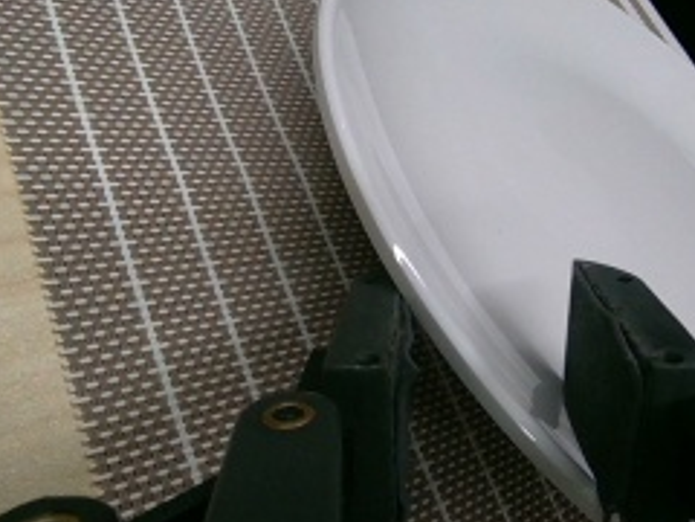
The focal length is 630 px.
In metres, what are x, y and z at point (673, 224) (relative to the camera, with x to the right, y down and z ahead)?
(0.101, -0.012, 0.183)

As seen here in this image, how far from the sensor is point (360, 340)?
77mm

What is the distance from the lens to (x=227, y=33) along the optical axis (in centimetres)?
14.8

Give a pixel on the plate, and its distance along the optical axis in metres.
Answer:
[638,187], 0.186 metres

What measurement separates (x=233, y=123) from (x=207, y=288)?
0.133ft

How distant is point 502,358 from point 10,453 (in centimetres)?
6.8

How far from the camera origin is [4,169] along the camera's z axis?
107 mm

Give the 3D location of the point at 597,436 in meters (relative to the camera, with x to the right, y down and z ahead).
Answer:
(0.034, 0.024, 0.080)

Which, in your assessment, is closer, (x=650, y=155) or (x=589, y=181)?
(x=589, y=181)

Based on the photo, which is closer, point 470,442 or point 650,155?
point 470,442

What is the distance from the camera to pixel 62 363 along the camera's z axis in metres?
0.095

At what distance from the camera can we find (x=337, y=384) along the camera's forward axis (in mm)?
72

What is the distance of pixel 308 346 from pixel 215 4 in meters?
0.087

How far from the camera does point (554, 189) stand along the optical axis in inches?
6.54

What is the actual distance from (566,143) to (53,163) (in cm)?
13.2

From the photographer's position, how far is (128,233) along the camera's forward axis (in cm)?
11.0

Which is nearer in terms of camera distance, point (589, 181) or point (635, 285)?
point (635, 285)

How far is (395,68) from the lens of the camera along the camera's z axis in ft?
0.474
